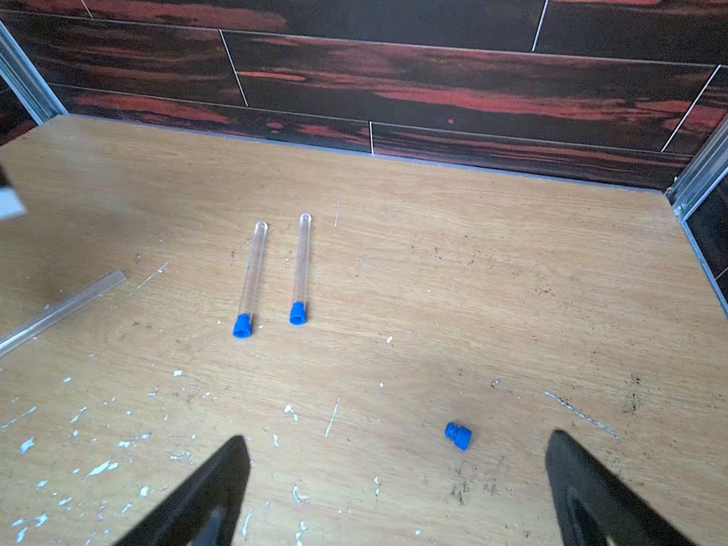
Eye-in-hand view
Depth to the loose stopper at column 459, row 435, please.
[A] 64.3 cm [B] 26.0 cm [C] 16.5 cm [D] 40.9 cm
[B]
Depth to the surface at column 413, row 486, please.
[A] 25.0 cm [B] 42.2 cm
[A]
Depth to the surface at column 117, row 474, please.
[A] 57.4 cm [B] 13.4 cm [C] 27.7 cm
[C]
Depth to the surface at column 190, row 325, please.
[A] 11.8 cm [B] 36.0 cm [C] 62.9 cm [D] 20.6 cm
[B]
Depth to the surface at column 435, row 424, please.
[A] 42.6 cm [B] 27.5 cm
[B]
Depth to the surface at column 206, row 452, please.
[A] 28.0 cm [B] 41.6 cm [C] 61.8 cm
[A]
